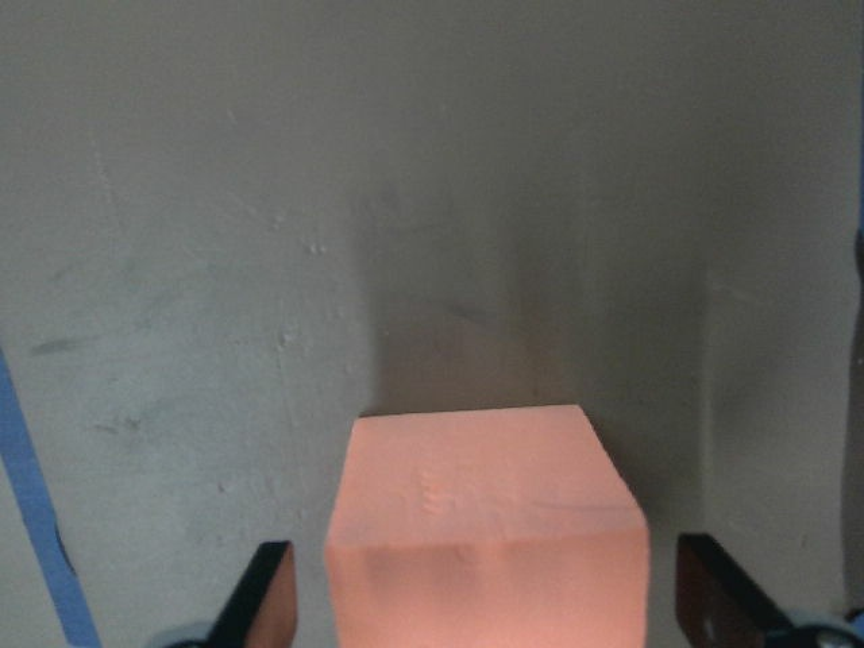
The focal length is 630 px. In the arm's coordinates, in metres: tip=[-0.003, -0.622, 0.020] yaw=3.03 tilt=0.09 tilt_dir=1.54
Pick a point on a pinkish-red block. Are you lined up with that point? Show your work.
Pinkish-red block: pixel (488, 529)
Going straight down, the gripper lands at: (476, 511)
Offset right in the image ≈ -0.001 m
Offset up in the image ≈ 0.028 m (measured in the arm's xy plane; from this camera angle, the point appears below the landing spot)
Image right, in the arm's axes = (cos(yaw), sin(yaw)) = (cos(3.03), sin(3.03)) = (-0.994, 0.111)
Image up, in the arm's axes = (-sin(yaw), cos(yaw)) = (-0.111, -0.994)
Move = offset right * image right + offset up * image up = -0.001 * (-0.994, 0.111) + 0.028 * (-0.111, -0.994) = (-0.002, -0.028) m
Target = tip + move = (-0.003, -0.622) + (-0.002, -0.028) = (-0.005, -0.650) m
Distance to move = sqrt((-0.002)^2 + (-0.028)^2) = 0.028 m
Lined up (within 0.02 m)? 0.028 >= 0.02, so no
